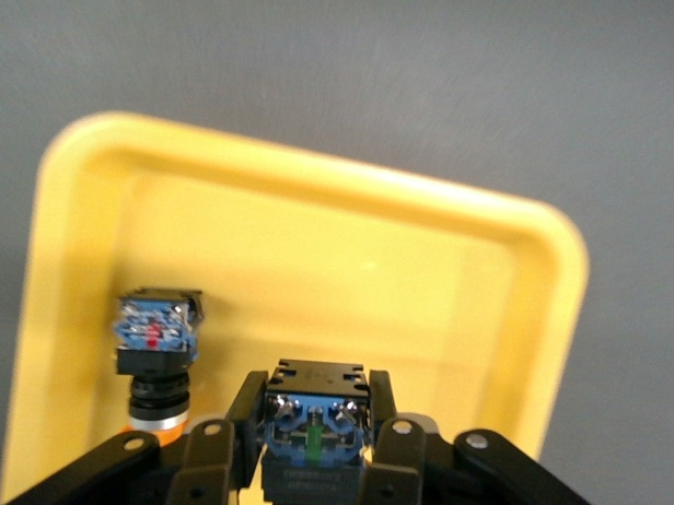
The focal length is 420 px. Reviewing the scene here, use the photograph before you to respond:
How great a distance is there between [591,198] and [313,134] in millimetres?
161

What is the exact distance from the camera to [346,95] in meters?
0.223

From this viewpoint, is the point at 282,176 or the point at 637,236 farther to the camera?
the point at 637,236

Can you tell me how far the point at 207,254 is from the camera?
0.227m

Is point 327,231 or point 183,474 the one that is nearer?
point 183,474

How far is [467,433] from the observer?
114 millimetres

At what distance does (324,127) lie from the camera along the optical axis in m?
0.225

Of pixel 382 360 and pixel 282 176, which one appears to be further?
pixel 382 360

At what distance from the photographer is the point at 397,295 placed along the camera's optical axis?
238mm

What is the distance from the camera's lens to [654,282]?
0.816 ft

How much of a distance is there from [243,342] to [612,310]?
8.52 inches

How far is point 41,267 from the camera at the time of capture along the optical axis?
0.629ft

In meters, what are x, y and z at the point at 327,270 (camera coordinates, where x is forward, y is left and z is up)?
(0.233, 0.005, -0.010)

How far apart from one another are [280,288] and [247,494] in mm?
126

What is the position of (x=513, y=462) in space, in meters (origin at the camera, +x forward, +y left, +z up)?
(0.100, -0.042, -0.050)

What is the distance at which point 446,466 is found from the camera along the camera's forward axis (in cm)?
10.7

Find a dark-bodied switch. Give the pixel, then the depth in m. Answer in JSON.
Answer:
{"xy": [315, 432], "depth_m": 0.132}

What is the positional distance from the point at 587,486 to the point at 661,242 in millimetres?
158
